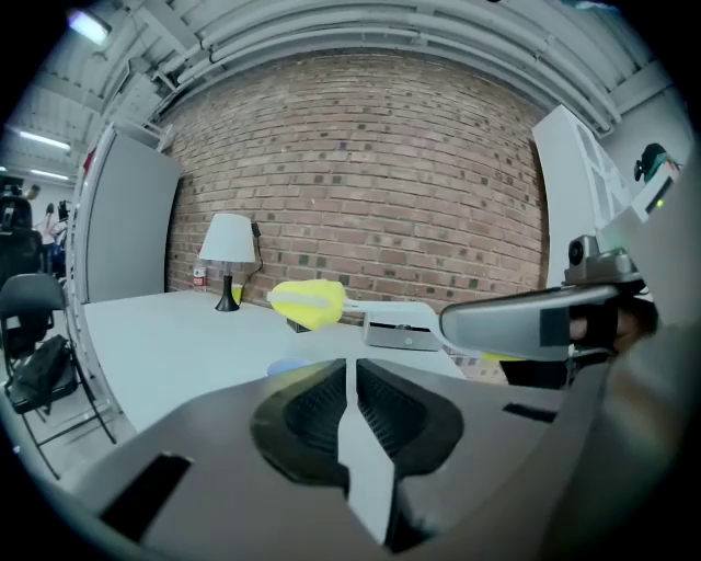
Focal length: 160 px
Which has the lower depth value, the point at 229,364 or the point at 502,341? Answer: point at 502,341
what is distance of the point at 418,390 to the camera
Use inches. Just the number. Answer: 2.6
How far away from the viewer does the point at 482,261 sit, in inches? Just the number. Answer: 23.5
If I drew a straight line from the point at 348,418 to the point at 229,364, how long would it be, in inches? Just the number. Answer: 10.3
